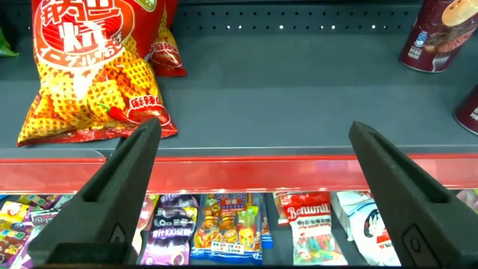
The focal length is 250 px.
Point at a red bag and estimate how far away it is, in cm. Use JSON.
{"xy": [89, 67], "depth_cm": 20.3}
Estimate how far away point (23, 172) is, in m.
0.222
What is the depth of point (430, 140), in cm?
23.1
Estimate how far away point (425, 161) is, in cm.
22.3
